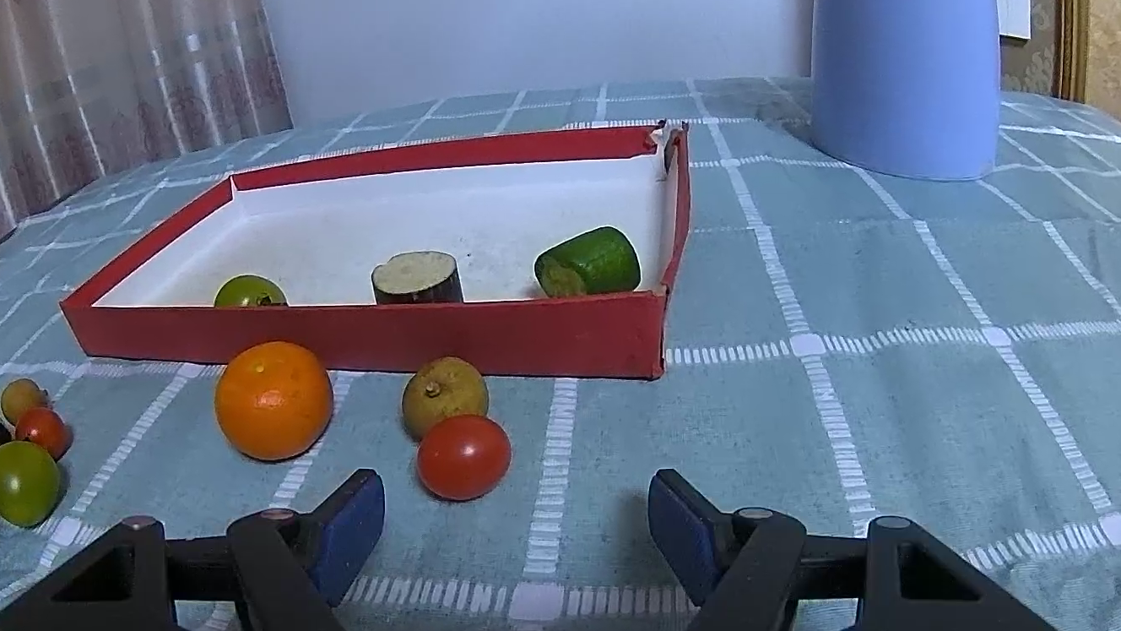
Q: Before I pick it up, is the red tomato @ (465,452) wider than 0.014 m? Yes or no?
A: yes
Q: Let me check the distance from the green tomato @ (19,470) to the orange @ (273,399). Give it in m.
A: approximately 0.116 m
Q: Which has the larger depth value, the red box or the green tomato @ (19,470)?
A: the red box
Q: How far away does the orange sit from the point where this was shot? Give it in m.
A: approximately 0.200 m
